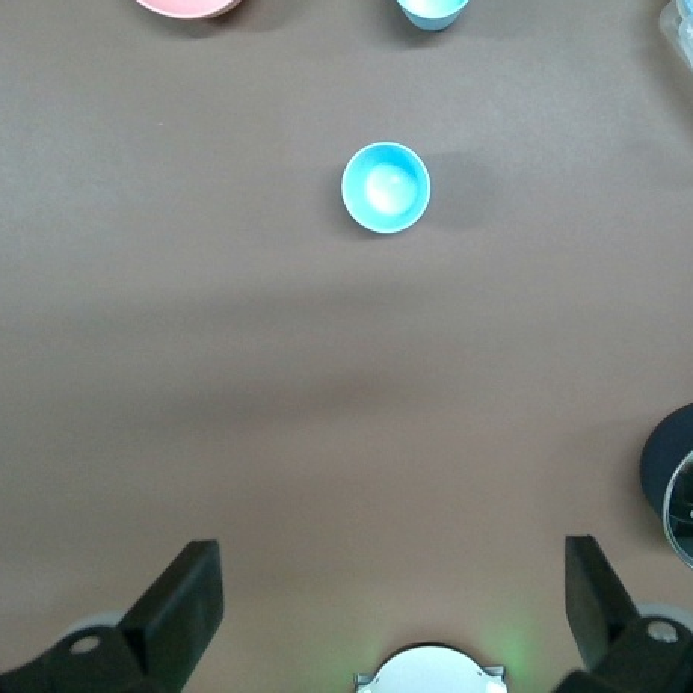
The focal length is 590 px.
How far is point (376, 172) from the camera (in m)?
0.566
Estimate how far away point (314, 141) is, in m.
0.577
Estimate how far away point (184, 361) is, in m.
0.628
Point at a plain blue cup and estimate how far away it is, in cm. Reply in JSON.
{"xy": [385, 178], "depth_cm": 57.0}
